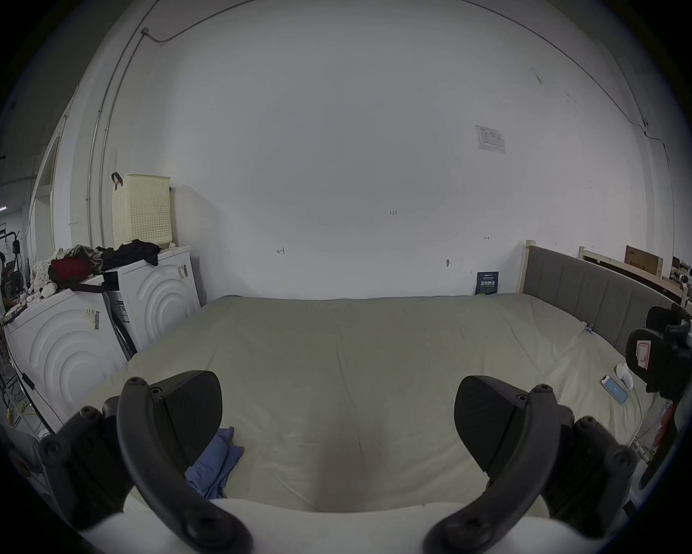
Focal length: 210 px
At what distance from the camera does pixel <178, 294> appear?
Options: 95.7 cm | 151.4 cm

95.7 cm

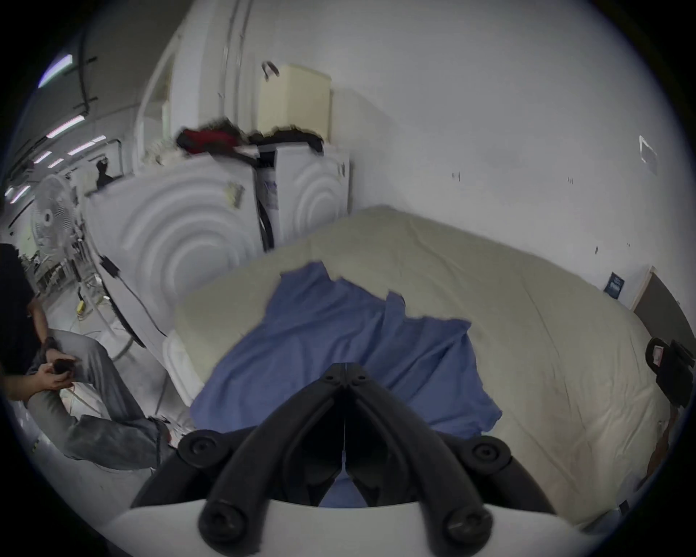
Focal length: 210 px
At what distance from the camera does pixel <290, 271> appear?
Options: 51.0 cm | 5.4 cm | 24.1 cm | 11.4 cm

51.0 cm

